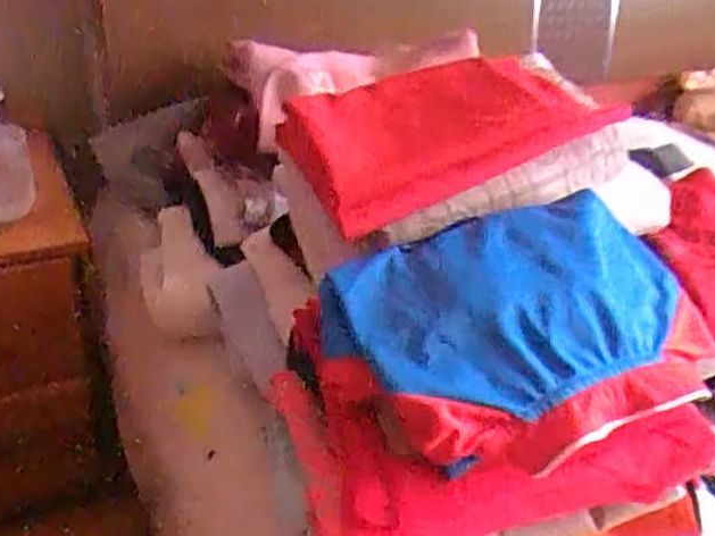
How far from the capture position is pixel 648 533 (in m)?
0.570

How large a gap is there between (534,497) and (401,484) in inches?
3.98

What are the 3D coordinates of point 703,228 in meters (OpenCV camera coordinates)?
(0.340, -0.039, 0.727)

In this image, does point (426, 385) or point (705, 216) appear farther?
point (705, 216)

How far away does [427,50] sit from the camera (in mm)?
811

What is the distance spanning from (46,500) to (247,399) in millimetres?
294

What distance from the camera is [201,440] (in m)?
0.752

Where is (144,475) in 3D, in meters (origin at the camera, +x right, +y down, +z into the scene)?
(-0.227, 0.222, 0.794)

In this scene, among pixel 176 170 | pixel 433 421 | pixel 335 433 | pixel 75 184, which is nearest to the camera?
pixel 433 421

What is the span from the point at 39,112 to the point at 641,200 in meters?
0.784

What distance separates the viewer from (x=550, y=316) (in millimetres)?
493

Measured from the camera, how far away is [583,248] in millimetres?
537

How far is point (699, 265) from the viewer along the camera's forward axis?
2.320ft

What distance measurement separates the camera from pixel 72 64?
0.970 meters

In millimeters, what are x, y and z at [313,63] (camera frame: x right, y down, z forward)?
(-53, -244, 882)

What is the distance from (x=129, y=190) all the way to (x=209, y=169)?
11.8cm

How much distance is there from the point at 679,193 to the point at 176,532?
623 mm

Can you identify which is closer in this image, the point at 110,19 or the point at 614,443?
the point at 614,443

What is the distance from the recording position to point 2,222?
859 millimetres

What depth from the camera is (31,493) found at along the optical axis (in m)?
0.817

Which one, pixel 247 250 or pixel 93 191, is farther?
pixel 93 191

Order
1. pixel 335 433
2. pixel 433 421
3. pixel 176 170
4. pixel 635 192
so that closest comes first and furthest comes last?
1. pixel 433 421
2. pixel 335 433
3. pixel 635 192
4. pixel 176 170

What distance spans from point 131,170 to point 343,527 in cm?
60.4
